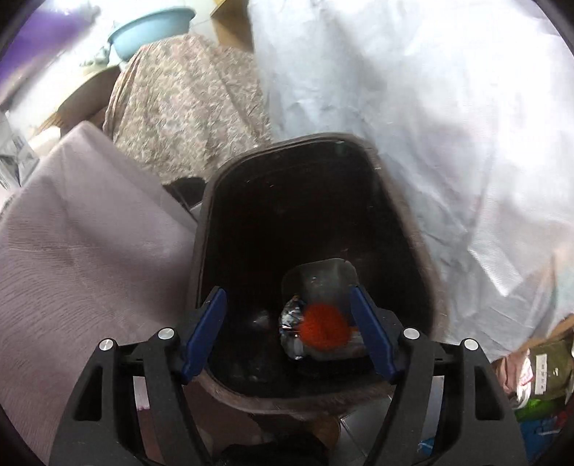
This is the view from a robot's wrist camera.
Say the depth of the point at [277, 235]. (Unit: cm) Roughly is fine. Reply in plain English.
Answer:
The point at [277, 235] sits about 40 cm away.
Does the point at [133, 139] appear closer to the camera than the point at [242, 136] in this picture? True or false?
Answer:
true
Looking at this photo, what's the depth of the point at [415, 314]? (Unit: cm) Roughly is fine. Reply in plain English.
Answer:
Its depth is about 16 cm.
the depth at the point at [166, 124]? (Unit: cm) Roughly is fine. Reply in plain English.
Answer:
It's about 59 cm away.
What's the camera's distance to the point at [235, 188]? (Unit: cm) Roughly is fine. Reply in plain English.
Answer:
30 cm from the camera.
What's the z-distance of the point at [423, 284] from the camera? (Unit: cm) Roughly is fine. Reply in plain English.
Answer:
The point at [423, 284] sits about 15 cm away.
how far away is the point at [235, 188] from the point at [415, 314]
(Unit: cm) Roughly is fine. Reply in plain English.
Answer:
roughly 26 cm
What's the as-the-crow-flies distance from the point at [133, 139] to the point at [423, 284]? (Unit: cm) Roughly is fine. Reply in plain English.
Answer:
~81 cm
